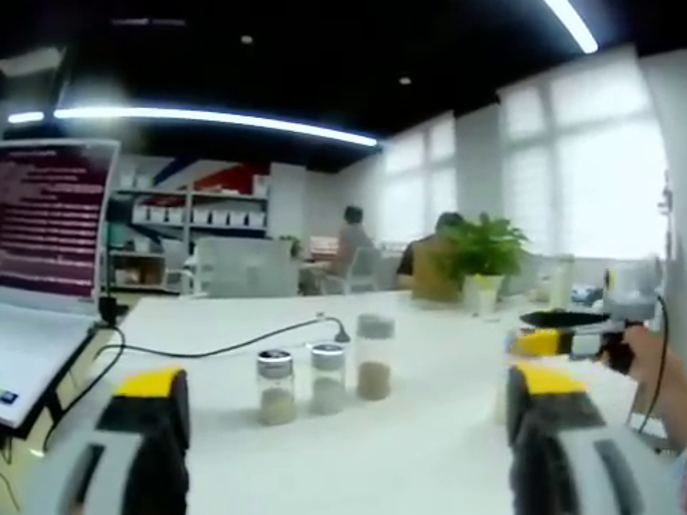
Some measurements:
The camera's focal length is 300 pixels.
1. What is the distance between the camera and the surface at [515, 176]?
247.9 cm.
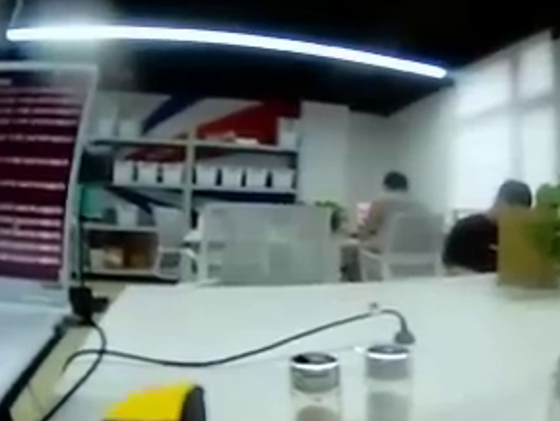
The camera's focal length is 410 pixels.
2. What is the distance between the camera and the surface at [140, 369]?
52.7 cm.
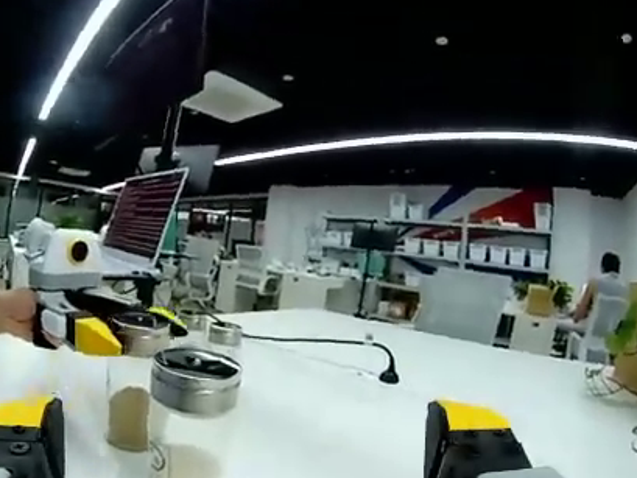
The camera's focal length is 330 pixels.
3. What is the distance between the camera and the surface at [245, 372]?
49.3 cm.
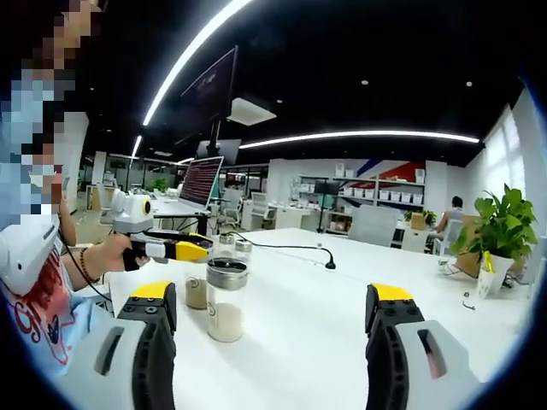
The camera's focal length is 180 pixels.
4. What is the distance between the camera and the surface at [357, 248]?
86.3 cm.
